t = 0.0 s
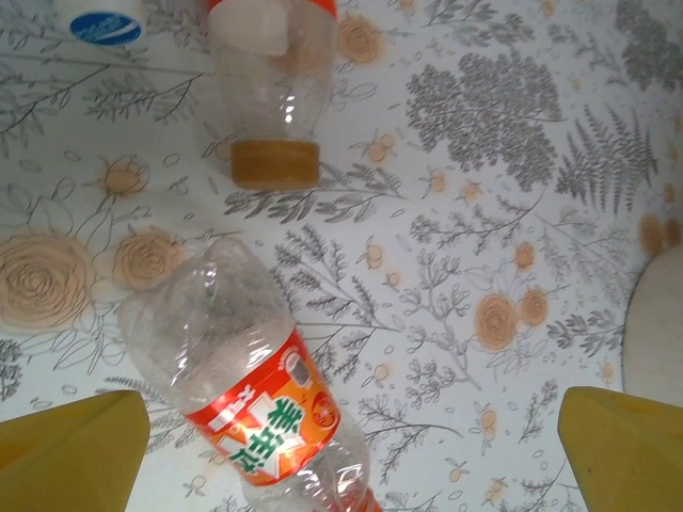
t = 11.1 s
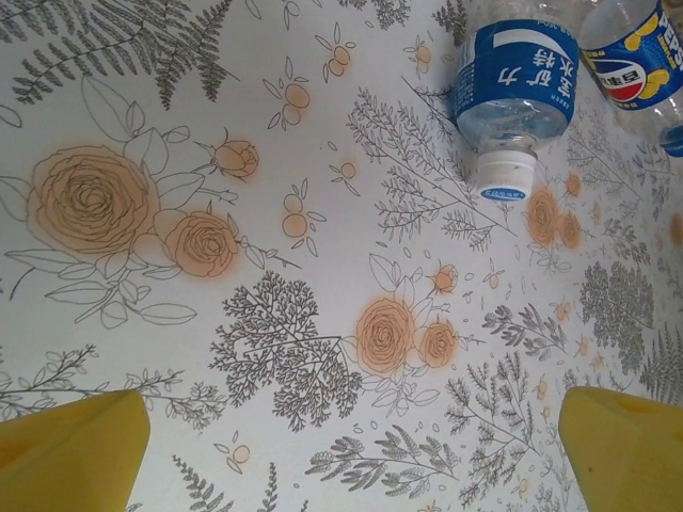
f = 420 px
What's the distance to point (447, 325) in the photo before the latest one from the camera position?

10 inches.

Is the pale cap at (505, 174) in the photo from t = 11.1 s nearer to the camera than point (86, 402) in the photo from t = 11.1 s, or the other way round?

Point (86, 402) in the photo from t = 11.1 s.

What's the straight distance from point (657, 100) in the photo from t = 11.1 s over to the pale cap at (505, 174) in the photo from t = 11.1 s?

9 inches.

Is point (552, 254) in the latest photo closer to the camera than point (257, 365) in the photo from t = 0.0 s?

No.

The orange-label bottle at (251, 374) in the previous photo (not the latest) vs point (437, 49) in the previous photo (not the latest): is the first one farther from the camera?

No.

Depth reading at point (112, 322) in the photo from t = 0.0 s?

7 inches.

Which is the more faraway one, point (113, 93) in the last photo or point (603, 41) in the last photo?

Point (603, 41) in the last photo.

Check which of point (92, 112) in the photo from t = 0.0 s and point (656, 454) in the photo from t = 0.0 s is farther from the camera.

Point (92, 112) in the photo from t = 0.0 s.

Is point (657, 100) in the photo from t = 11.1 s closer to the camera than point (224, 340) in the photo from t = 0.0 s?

No.

